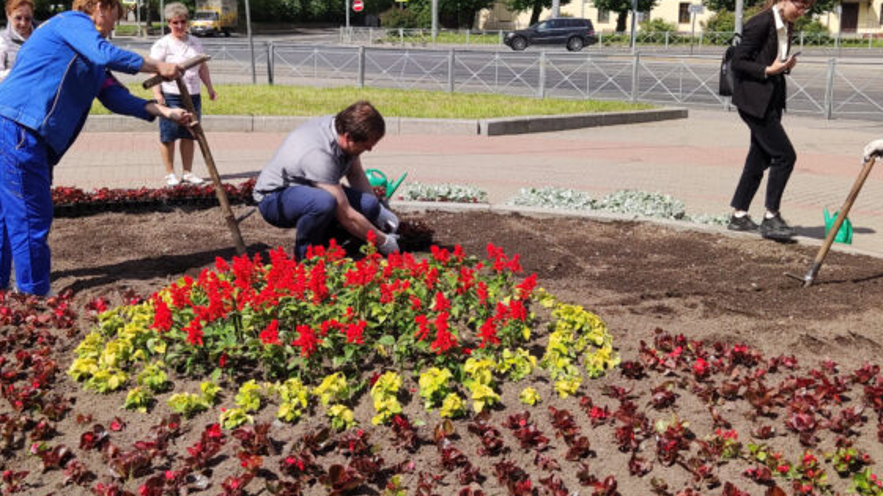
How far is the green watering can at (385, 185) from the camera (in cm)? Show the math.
Edges: (365, 174), (407, 174)
True span: about 34.2 cm
Span in the image = 407 - 365 = 42 px
Focal length: about 960 px
Distance = focal length * true span / span in the image = 960 * 34.2 / 42 = 781.7 cm
